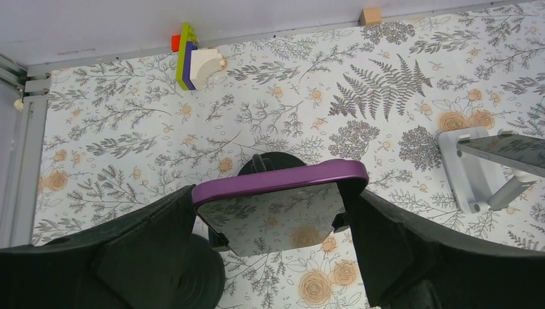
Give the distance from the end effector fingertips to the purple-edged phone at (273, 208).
23 millimetres

